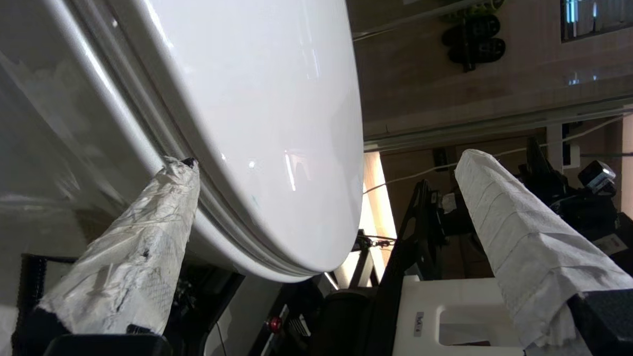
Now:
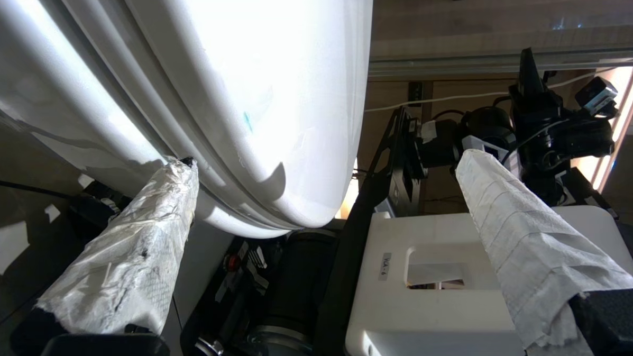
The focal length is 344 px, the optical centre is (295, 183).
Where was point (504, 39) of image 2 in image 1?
[515, 101]
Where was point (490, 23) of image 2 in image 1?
[503, 87]
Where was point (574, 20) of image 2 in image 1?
[587, 74]
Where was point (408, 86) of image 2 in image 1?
[432, 153]
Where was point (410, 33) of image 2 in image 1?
[429, 105]
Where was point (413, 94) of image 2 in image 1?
[439, 160]
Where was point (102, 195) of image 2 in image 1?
hidden
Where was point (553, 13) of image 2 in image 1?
[562, 70]
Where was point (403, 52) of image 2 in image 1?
[422, 125]
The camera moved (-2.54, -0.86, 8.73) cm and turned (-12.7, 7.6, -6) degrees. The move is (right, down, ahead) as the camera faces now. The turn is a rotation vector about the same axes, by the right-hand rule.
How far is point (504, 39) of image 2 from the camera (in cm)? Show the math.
In image 1: (515, 101)
Lens distortion: small
Corrected for the turn = (515, 101) rotated by (12.7, -7.6, 6) degrees = (479, 46)
Shift in x = 479 - 504 = -25 px
Pixels from centre = 479 - 295 = 184 px
Depth = (focal length * move right - pixels from centre * move ahead) / shift = (344 * (-2.54) - 184 * 8.73) / (-25) = (-873.76 - 1606.32) / (-25) = -2480.08 / (-25) = 99.2 cm
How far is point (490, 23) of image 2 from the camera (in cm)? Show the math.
In image 1: (503, 87)
Lens distortion: small
Corrected for the turn = (503, 87) rotated by (12.7, -7.6, 6) degrees = (471, 30)
Shift in x = 471 - 490 = -19 px
Pixels from centre = 471 - 295 = 176 px
Depth = (focal length * move right - pixels from centre * move ahead) / shift = (344 * (-2.54) - 176 * 8.73) / (-19) = (-873.76 - 1536.48) / (-19) = -2410.24 / (-19) = 126.9 cm
